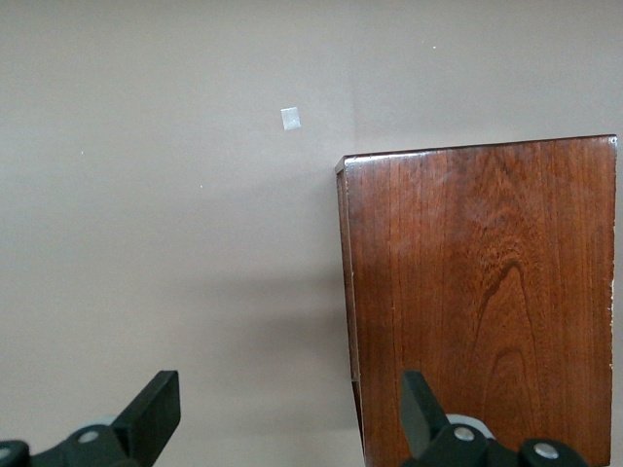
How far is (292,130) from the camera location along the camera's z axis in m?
0.55

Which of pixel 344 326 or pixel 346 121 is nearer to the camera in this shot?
pixel 346 121

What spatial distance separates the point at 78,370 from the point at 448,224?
0.60 meters

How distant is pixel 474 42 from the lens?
0.53 metres

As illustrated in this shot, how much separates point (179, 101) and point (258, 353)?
1.306 ft

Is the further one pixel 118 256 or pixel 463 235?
pixel 118 256

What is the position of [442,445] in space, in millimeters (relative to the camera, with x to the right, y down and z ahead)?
(34, 56, 101)

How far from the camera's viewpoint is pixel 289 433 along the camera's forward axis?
0.61 metres

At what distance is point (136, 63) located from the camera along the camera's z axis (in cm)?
53.7

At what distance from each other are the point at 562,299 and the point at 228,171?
446mm

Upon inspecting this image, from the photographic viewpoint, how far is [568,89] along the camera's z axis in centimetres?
54.0

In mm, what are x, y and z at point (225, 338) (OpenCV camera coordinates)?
(-140, 158, 591)

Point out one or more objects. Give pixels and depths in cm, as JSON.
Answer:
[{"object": "box", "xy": [486, 291], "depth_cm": 37.0}]

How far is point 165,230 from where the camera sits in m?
0.57

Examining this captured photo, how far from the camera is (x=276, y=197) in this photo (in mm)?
562

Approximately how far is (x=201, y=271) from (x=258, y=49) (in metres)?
0.34

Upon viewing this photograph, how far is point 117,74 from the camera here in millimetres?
539
